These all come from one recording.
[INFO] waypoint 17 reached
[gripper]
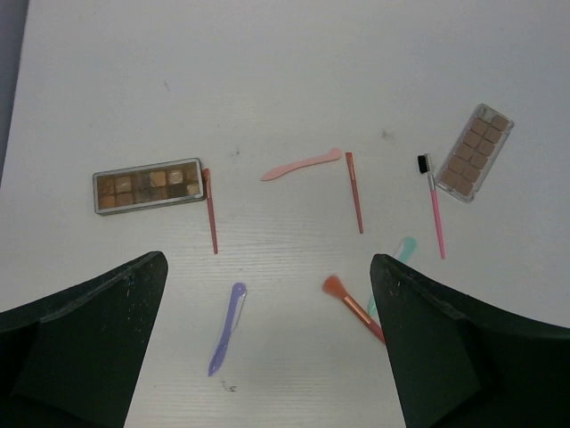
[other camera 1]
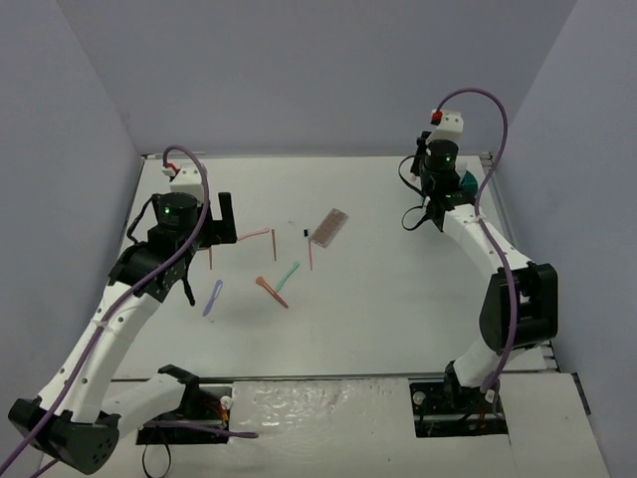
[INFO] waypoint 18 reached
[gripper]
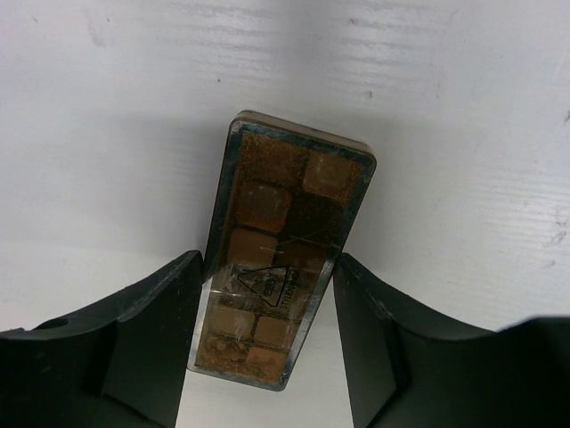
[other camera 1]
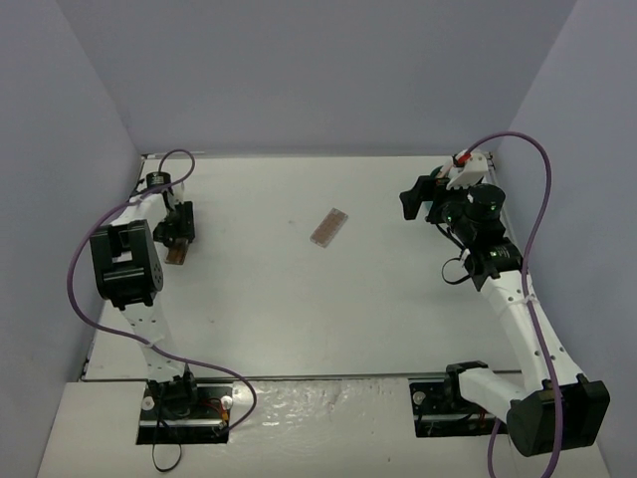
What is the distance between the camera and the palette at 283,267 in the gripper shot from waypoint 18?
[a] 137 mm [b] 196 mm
a

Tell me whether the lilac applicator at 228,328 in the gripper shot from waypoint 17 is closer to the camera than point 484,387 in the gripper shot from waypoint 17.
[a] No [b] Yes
a

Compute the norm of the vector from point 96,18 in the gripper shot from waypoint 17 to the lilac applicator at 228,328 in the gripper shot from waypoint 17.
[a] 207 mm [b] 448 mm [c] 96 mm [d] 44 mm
b

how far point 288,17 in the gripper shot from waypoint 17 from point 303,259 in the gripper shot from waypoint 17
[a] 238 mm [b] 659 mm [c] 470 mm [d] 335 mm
d

